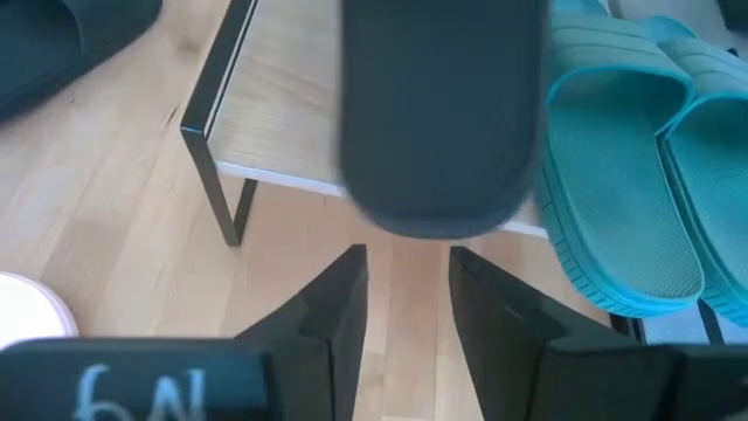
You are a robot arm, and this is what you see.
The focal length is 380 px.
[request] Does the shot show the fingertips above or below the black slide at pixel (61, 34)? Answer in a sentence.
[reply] The fingertips appear below the black slide at pixel (61, 34) in the shot.
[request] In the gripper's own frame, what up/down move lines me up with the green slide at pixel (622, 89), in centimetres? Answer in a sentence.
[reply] The gripper's vertical error to the green slide at pixel (622, 89), expressed in its own frame, is 4 cm up.
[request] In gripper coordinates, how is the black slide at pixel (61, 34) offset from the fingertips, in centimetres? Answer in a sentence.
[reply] In the tool frame, the black slide at pixel (61, 34) is offset from the fingertips by 31 cm to the left, 9 cm up and 30 cm forward.
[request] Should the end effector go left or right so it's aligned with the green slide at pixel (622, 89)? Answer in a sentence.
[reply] Aligning the TCP with the green slide at pixel (622, 89) requires a shift to the right.
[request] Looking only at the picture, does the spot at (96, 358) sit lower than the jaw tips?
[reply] Yes.
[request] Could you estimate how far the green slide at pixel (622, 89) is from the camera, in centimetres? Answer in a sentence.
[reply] In camera coordinates, the green slide at pixel (622, 89) has a depth of 28 cm.
